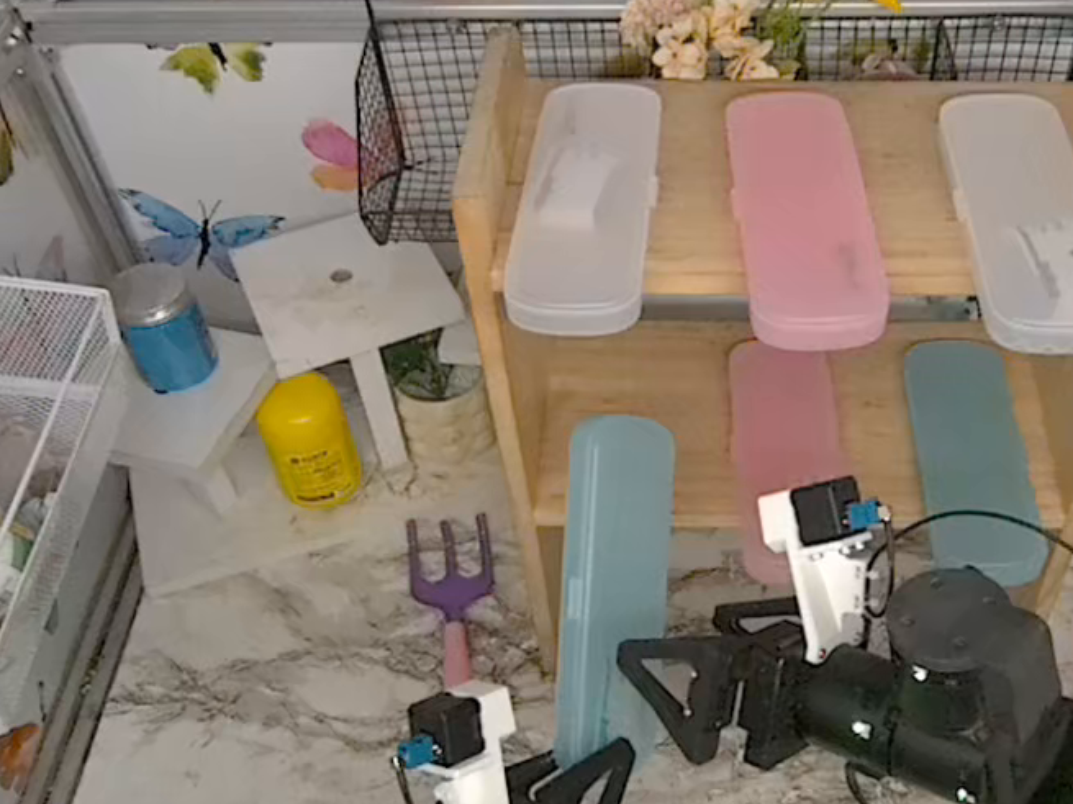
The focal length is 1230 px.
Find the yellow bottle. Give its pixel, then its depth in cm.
(318, 460), 106.0 cm
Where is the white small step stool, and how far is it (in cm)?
(290, 428), 103.8 cm
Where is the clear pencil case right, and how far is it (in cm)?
(1042, 261), 67.1 cm
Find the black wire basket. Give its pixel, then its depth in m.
(416, 41), 0.954 m
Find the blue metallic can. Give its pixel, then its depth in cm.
(166, 334), 97.4 cm
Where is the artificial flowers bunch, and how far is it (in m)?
(703, 27), 0.829 m
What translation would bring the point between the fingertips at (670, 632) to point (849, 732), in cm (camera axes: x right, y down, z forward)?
9.3, 4.1, -8.8
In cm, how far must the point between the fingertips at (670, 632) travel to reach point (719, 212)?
24.5
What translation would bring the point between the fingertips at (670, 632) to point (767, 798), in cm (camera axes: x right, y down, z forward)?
6.8, 15.5, 24.3
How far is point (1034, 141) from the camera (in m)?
0.75
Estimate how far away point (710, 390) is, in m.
0.93
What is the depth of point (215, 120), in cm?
104.8
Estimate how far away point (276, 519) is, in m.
1.12
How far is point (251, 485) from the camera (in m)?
1.11
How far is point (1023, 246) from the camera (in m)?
0.68
